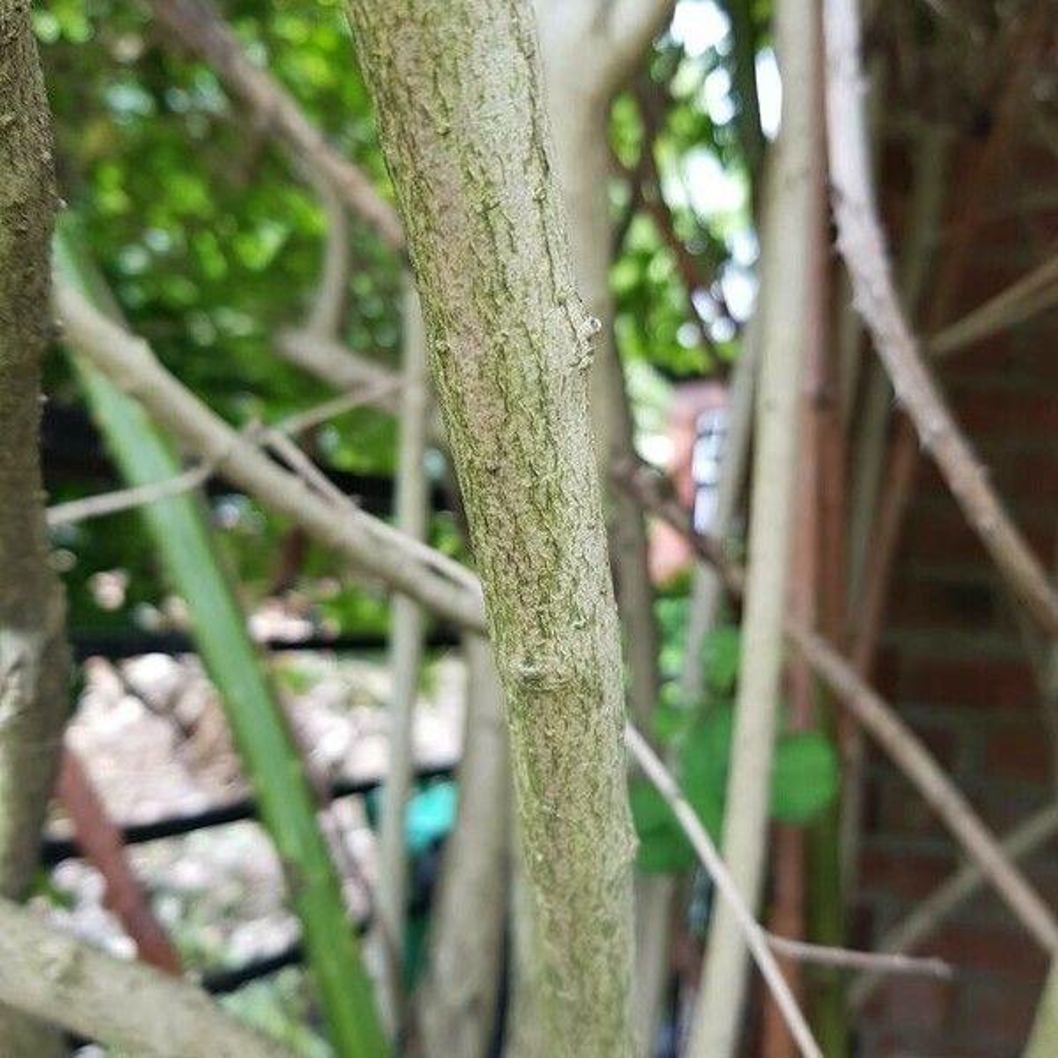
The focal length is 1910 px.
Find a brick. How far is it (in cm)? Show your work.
Pixel: (988, 949)
Edges: (933, 938), (1046, 961)
Span in the image = √((1046 − 933)² + (961 − 938)²) = 115 px
Physical span ≈ 18.0 cm
Depth = focal length × physical span ÷ span in the image = 1910 × 18.0 ÷ 115 = 299.0 cm
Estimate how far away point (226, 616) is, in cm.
200.5
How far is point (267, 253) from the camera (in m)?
3.19
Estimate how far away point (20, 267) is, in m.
1.32
